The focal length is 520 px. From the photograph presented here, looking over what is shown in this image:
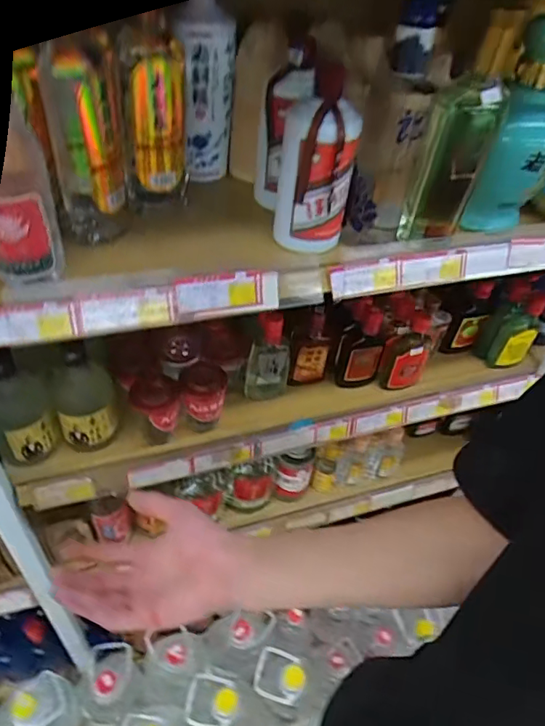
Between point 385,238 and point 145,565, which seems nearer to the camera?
point 145,565

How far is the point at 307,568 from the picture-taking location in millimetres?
460

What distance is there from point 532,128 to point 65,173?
1.673 feet

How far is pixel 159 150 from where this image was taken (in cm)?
58.8

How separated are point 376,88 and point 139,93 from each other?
0.241 meters

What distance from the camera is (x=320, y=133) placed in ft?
1.656

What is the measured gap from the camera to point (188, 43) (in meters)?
0.579

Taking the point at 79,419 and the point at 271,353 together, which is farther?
the point at 271,353

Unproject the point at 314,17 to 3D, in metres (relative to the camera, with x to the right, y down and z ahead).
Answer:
(0.052, -0.433, 0.657)

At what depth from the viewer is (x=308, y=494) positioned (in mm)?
1027

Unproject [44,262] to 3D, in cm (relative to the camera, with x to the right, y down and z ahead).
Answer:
(-21.8, -9.6, 50.1)

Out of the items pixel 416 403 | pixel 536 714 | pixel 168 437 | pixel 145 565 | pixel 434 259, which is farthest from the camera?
pixel 416 403

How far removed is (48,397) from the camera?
672mm

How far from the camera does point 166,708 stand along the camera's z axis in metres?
1.133

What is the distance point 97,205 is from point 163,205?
91 millimetres

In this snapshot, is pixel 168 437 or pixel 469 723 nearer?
pixel 469 723

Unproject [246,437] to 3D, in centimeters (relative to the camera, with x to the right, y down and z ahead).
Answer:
(-3.8, 11.0, 77.0)

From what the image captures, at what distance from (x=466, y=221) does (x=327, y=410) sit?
34.5 centimetres

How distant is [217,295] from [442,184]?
1.108 feet

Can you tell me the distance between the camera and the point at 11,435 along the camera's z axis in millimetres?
667

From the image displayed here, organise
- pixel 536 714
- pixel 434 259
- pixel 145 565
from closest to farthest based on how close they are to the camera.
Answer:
pixel 536 714, pixel 145 565, pixel 434 259

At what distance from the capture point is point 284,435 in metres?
0.781

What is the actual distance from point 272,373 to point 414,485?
1.556ft
